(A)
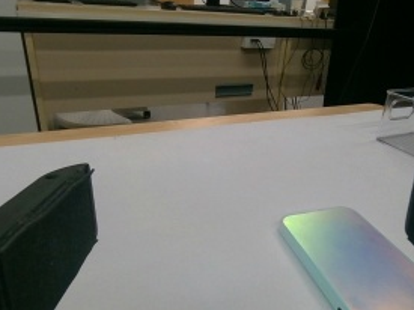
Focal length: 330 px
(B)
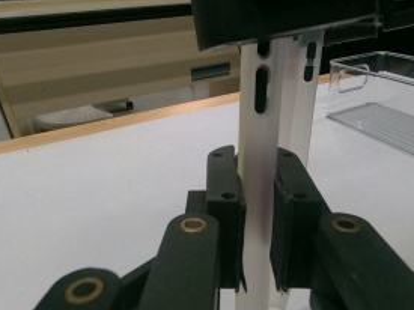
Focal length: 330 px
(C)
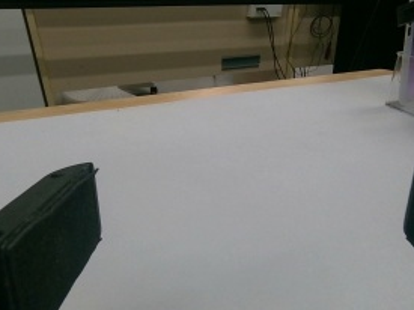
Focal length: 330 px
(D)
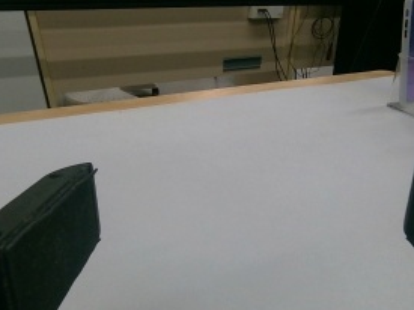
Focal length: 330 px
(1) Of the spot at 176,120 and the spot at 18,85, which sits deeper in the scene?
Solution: The spot at 18,85 sits farther back.
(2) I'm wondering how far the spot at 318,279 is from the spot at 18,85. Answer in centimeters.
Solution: About 141.2 centimetres, straight-line.
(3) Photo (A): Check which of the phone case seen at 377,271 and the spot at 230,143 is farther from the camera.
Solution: The spot at 230,143, by depth.
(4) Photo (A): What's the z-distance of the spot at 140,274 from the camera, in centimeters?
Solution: Approximately 22.3 centimetres.
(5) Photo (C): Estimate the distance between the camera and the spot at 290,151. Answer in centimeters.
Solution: The depth is 33.8 centimetres.
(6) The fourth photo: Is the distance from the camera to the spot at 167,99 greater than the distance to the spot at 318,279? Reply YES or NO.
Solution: YES
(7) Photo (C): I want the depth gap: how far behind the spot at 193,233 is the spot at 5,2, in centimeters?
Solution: It's 69.3 centimetres farther away.
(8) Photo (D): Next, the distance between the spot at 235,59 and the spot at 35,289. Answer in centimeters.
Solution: Estimated: 164.9 centimetres.
